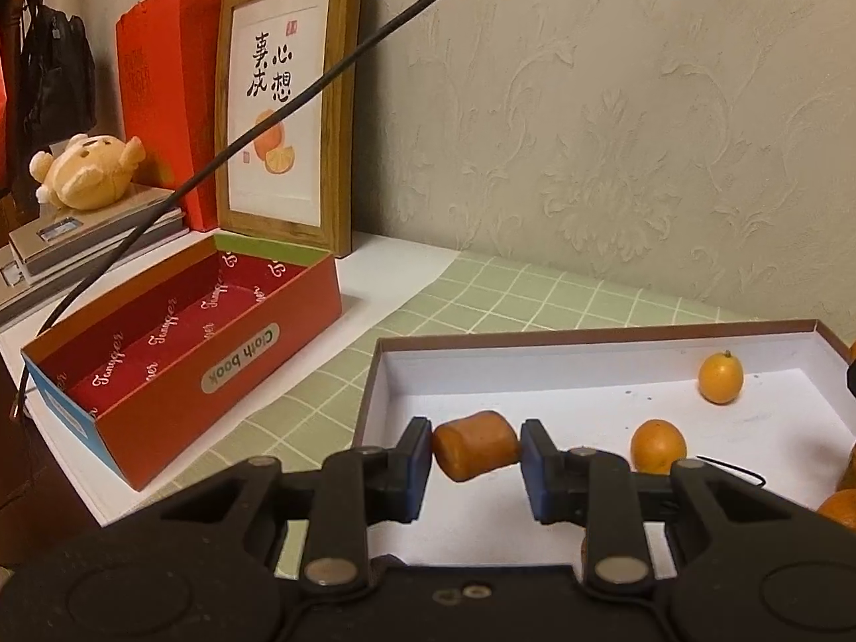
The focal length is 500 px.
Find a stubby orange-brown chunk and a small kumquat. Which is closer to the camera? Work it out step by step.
Stubby orange-brown chunk: at (474, 452), depth ≈ 14.4 cm
Small kumquat: at (721, 377), depth ≈ 29.8 cm
Compare the depths: 14.4 < 29.8
Closer to the camera: stubby orange-brown chunk
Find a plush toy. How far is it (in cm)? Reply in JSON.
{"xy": [87, 175], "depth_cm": 50.7}
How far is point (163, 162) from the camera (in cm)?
60.7
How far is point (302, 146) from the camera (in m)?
0.511
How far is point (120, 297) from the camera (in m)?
0.363
